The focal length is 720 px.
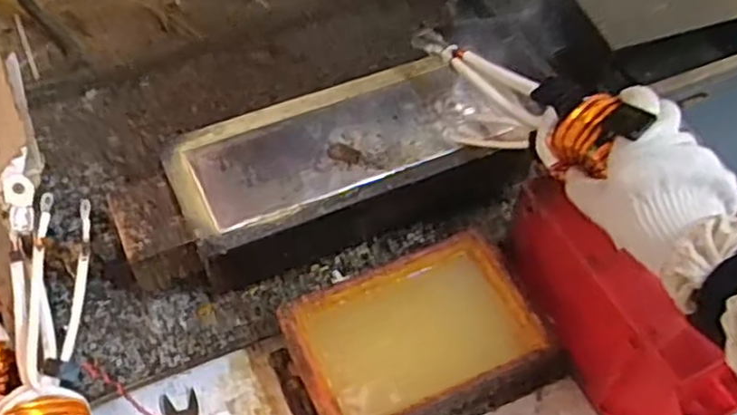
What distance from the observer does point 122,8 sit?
958 millimetres

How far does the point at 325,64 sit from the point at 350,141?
7.87 inches

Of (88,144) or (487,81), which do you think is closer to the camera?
(487,81)

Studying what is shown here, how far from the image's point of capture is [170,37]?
3.012 feet

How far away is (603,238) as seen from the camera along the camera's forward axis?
1.845 feet

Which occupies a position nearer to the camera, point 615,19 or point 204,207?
point 204,207

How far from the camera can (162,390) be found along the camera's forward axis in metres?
0.62

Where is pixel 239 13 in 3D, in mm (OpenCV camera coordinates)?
(-170, -254, 957)

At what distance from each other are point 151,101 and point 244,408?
0.40 meters

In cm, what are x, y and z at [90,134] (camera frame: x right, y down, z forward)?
(-31.0, -8.0, 80.0)

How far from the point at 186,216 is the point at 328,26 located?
15.57 inches

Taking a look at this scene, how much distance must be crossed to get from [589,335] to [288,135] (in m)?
0.33

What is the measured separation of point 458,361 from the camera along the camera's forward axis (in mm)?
580

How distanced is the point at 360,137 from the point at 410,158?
54 mm

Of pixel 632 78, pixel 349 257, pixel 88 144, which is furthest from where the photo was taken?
pixel 632 78

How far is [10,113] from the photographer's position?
2.242 feet

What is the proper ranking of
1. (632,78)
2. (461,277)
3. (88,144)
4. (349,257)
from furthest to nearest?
(632,78), (88,144), (349,257), (461,277)

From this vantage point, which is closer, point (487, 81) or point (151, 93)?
point (487, 81)

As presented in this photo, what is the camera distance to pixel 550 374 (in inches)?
24.63

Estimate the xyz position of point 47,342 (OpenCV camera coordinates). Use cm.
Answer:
(-26.0, 10.9, 57.4)

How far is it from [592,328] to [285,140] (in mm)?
325

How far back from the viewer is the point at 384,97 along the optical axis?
0.73 meters

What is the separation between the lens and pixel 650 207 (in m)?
0.50
